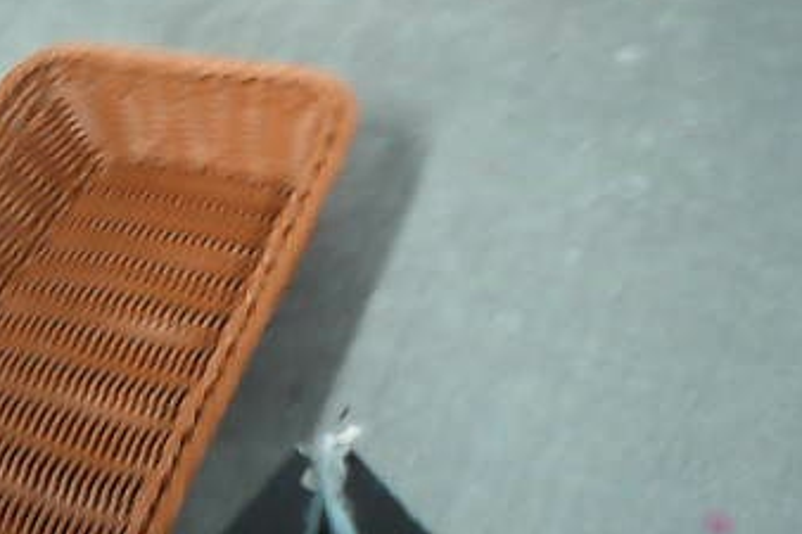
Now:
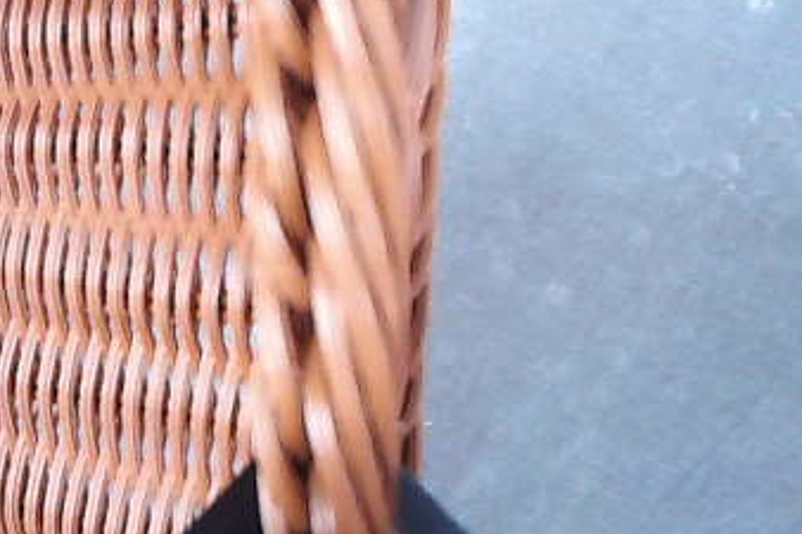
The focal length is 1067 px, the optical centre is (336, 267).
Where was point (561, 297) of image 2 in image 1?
[503, 317]
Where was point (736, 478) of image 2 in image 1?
[705, 436]
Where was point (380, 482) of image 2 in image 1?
moved
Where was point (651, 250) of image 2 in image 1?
[576, 259]
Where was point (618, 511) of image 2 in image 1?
[600, 492]
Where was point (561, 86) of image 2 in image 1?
[464, 146]
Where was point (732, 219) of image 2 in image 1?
[642, 218]
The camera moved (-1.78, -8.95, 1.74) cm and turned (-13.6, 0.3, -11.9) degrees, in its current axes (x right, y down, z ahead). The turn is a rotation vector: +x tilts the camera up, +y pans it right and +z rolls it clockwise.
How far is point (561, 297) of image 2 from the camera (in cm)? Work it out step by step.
Match in image 1: (503, 317)
Lens distortion: small
Corrected for the turn = (503, 317) rotated by (13.6, -0.3, 11.9) degrees = (512, 97)
Parallax in y = 97 - 297 = -200 px
Pixels from centre = 97 - 267 = -170 px
Depth = (focal length * move down - pixels from centre * move ahead) / parallax = (1067 * (-8.95) - (-170) * 1.74) / (-200) = (-9549.65 - (-295.8)) / (-200) = -9253.85 / (-200) = 46.3 cm
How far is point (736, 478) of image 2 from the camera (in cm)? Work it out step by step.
Match in image 1: (705, 436)
Lens distortion: small
Corrected for the turn = (705, 436) rotated by (13.6, -0.3, 11.9) degrees = (677, 253)
Parallax in y = 253 - 478 = -225 px
Pixels from centre = 253 - 267 = -14 px
Depth = (focal length * move down - pixels from centre * move ahead) / parallax = (1067 * (-8.95) - (-14) * 1.74) / (-225) = (-9549.65 - (-24.36)) / (-225) = -9525.29 / (-225) = 42.3 cm
